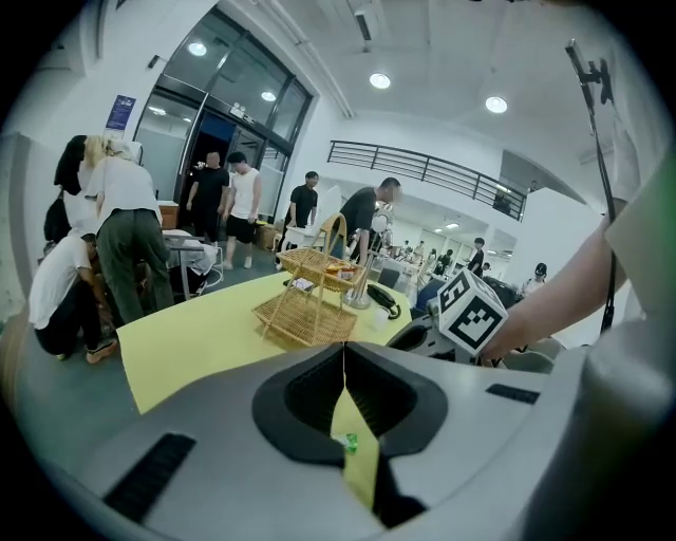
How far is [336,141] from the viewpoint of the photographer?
4268mm

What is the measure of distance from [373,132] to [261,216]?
407.9 centimetres

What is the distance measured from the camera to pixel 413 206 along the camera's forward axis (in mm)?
4474

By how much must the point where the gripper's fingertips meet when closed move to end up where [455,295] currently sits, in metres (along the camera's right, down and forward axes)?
(0.138, -0.017, 0.064)

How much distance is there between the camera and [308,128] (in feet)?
11.164

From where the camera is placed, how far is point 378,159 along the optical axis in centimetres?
404.9

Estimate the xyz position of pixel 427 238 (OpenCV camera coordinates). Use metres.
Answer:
(2.870, -0.927, 4.795)

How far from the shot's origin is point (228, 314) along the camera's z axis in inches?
15.74

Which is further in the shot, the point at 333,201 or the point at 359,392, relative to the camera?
the point at 333,201

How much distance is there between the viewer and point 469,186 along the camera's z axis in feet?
11.209

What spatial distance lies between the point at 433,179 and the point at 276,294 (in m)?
4.908

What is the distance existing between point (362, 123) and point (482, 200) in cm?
418.0

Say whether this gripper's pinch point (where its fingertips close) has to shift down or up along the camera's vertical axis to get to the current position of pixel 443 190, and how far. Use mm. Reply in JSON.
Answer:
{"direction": "up", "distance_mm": 2134}

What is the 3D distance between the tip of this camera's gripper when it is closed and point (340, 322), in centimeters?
42.1

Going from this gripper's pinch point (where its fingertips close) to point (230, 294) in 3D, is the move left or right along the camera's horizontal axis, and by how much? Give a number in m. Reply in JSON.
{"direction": "left", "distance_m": 0.381}

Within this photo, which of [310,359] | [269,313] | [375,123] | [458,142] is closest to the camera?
[310,359]

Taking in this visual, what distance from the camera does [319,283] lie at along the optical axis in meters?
0.346

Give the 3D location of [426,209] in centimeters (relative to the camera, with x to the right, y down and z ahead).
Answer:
(261.3, -171.5, 431.7)

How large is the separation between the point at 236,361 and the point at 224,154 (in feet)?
12.248

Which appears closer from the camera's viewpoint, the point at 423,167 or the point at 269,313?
the point at 269,313

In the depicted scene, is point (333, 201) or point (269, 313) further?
point (333, 201)

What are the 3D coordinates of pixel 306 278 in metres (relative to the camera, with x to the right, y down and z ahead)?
(-0.073, 0.027, 0.354)

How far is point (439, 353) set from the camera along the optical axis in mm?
170

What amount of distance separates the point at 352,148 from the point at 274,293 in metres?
5.214

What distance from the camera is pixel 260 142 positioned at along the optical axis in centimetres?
285.7

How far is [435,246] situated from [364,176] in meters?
3.141

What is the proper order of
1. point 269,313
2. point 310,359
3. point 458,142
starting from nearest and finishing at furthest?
point 310,359 → point 269,313 → point 458,142
